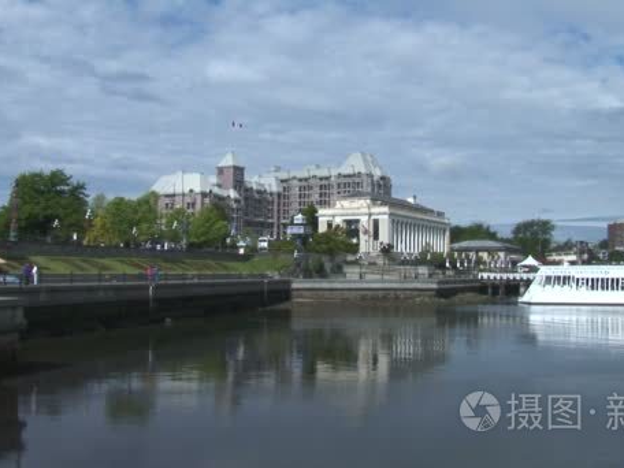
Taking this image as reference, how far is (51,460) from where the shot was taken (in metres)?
20.1

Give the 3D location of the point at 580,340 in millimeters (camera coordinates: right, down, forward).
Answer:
(17302, 6829, 49473)

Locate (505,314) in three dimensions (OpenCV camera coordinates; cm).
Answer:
(1895, 784, 7555)

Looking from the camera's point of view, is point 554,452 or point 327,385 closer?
point 554,452

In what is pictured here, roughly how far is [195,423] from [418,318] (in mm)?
47462

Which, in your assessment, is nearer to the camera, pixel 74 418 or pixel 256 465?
pixel 256 465

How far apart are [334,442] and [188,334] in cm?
3003

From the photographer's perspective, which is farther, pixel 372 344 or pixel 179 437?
pixel 372 344

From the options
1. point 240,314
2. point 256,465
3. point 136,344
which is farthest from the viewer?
point 240,314

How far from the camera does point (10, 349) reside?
31.9 metres

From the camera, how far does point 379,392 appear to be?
97.0 ft

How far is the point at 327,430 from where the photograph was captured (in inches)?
916

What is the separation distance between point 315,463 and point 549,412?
1017 centimetres

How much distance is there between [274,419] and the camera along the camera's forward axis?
80.7 feet

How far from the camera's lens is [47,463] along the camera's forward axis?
19889 mm

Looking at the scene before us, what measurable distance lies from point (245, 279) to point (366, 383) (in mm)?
46089

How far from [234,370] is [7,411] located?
1171 cm

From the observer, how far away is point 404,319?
67897 millimetres

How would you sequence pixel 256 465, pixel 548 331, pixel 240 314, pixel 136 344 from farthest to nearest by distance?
pixel 240 314, pixel 548 331, pixel 136 344, pixel 256 465

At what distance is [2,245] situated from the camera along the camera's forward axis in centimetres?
7244

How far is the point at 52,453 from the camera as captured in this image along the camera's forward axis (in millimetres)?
20724

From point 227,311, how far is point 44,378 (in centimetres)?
4018

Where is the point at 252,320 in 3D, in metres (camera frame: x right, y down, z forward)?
(-4.87, 7.13, 64.24)
